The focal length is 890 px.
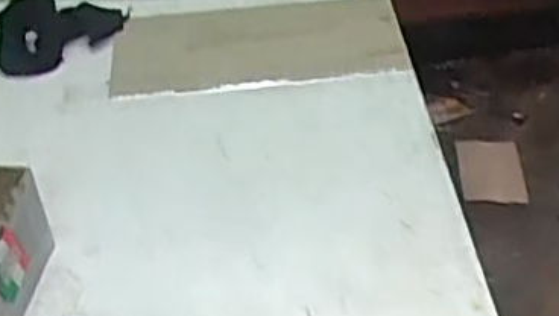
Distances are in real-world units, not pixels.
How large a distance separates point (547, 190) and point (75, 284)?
3.926 feet

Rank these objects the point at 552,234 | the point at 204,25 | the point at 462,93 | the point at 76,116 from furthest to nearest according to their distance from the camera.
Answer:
1. the point at 462,93
2. the point at 552,234
3. the point at 204,25
4. the point at 76,116

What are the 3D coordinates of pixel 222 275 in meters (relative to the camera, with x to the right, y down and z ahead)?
(-0.043, 0.089, 0.680)

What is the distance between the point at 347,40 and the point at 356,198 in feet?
0.80

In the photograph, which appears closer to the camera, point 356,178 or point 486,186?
point 356,178

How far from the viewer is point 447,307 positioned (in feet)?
2.10

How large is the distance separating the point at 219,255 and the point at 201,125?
0.508 feet

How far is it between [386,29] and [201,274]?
370 mm

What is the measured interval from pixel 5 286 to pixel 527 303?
1056mm

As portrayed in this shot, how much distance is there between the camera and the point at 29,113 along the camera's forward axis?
2.777 ft

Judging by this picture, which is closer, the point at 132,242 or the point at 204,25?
the point at 132,242

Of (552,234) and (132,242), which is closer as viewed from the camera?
(132,242)

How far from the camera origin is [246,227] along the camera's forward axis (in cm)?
71.2

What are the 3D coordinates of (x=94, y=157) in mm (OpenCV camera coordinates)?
(-159, -1, 782)

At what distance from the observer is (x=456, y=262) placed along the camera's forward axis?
67.3 cm

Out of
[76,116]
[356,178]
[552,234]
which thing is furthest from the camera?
[552,234]

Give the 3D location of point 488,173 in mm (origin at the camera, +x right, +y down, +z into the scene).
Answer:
(409, 31, 1730)

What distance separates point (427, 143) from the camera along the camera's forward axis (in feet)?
2.57

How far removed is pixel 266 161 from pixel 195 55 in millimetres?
214

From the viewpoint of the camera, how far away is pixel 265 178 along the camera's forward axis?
760mm

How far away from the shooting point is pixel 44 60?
2.961 ft

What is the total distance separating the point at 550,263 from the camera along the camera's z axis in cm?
154.7

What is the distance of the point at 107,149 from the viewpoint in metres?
0.79
